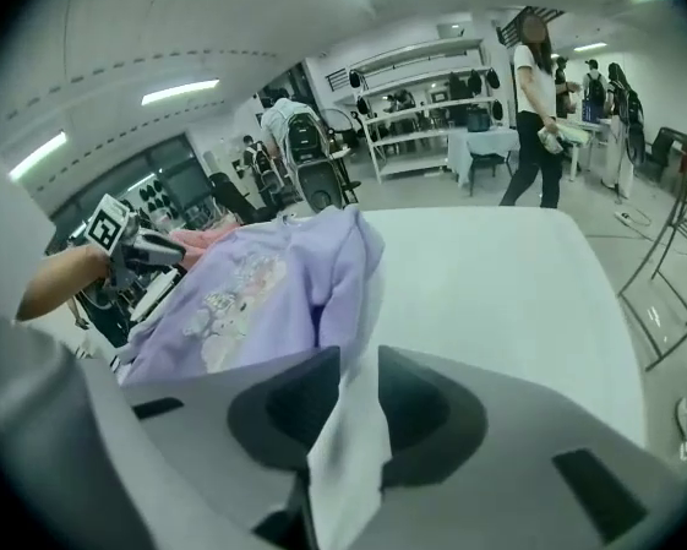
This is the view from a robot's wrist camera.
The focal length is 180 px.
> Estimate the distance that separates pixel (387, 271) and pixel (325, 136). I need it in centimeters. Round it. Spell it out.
one hundred fifty-four centimetres
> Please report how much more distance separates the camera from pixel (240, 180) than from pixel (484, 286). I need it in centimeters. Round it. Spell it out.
three hundred thirty-three centimetres
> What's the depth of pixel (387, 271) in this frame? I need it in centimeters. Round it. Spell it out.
nineteen centimetres
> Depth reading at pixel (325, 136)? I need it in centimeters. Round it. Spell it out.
one hundred twenty-five centimetres
